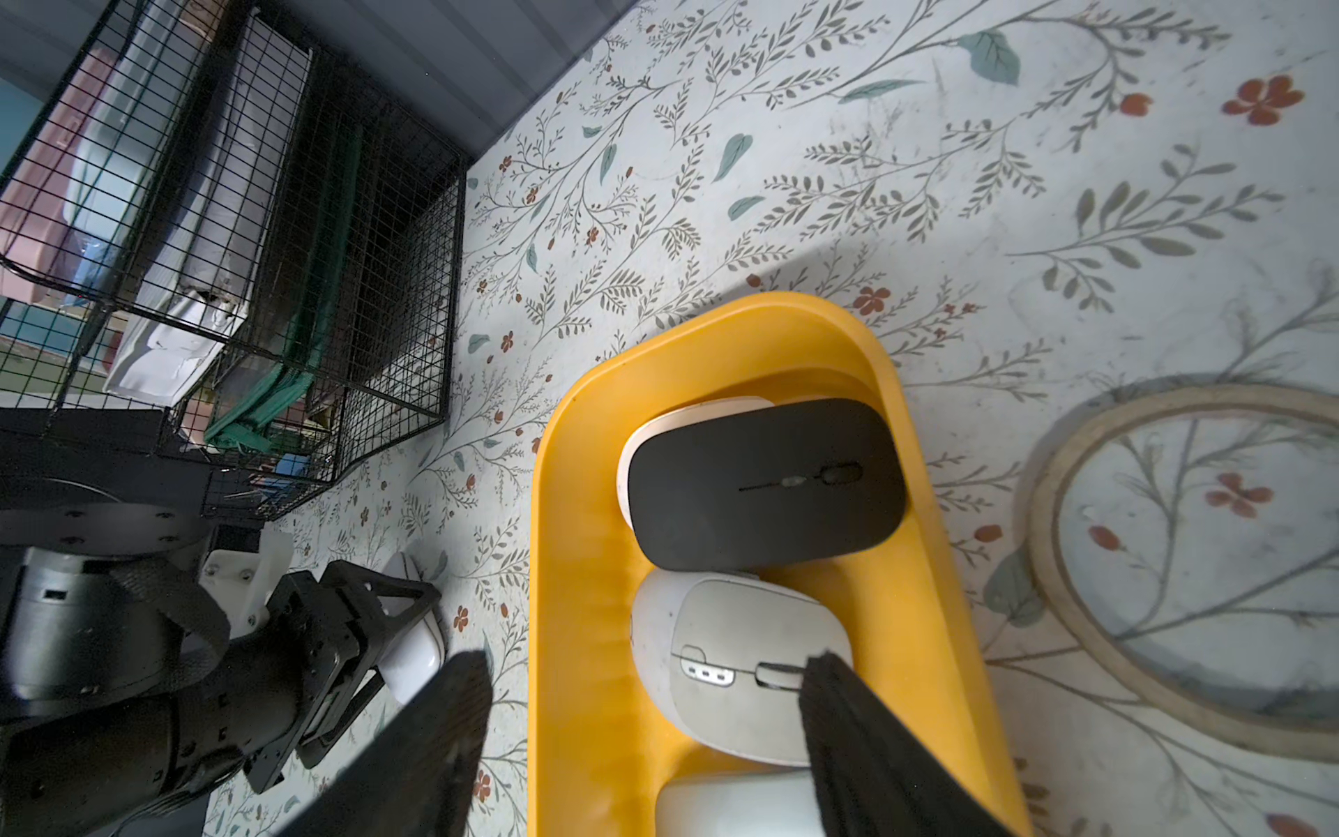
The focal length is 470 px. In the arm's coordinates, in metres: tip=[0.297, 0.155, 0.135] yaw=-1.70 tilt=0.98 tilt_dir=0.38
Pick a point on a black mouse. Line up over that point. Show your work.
Black mouse: at (761, 485)
Where the gripper would land: (837, 635)
Gap right in the image ≈ -0.010 m
Gap up in the image ≈ 0.051 m
Image right, in the arm's axes = (cos(yaw), sin(yaw)) = (cos(-1.70), sin(-1.70)) = (-0.129, -0.992)
Image up, in the arm's axes = (-sin(yaw), cos(yaw)) = (0.992, -0.129)
Move = gap right × image right + gap up × image up = -0.010 × (-0.129, -0.992) + 0.051 × (0.992, -0.129) = (0.052, 0.003) m
New position = tip + move = (0.297, 0.155) + (0.052, 0.003) = (0.349, 0.158) m
Distance to move = √(0.052² + 0.003²) = 0.052 m
Lined up already (within 0.02 m)? 0.052 ≥ 0.02, so no
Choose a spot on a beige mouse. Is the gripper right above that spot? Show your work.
Beige mouse: at (740, 667)
Where the gripper would land: (837, 635)
Gap right in the image ≈ -0.026 m
Gap up in the image ≈ -0.009 m
Image right, in the arm's axes = (cos(yaw), sin(yaw)) = (cos(-1.70), sin(-1.70)) = (-0.129, -0.992)
Image up, in the arm's axes = (-sin(yaw), cos(yaw)) = (0.992, -0.129)
Move = gap right × image right + gap up × image up = -0.026 × (-0.129, -0.992) + (-0.009) × (0.992, -0.129) = (-0.006, 0.027) m
New position = tip + move = (0.297, 0.155) + (-0.006, 0.027) = (0.291, 0.182) m
Distance to move = √((-0.006)² + 0.027²) = 0.028 m
Lined up (within 0.02 m)? 0.028 ≥ 0.02, so no
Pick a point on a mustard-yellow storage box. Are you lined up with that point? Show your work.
Mustard-yellow storage box: at (579, 579)
Where the gripper would land: (837, 635)
Gap right in the image ≈ -0.108 m
Gap up in the image ≈ 0.020 m
Image right, in the arm's axes = (cos(yaw), sin(yaw)) = (cos(-1.70), sin(-1.70)) = (-0.129, -0.992)
Image up, in the arm's axes = (-sin(yaw), cos(yaw)) = (0.992, -0.129)
Move = gap right × image right + gap up × image up = -0.108 × (-0.129, -0.992) + 0.020 × (0.992, -0.129) = (0.034, 0.105) m
New position = tip + move = (0.297, 0.155) + (0.034, 0.105) = (0.331, 0.260) m
Distance to move = √(0.034² + 0.105²) = 0.110 m
Lined up (within 0.02 m)? 0.110 ≥ 0.02, so no
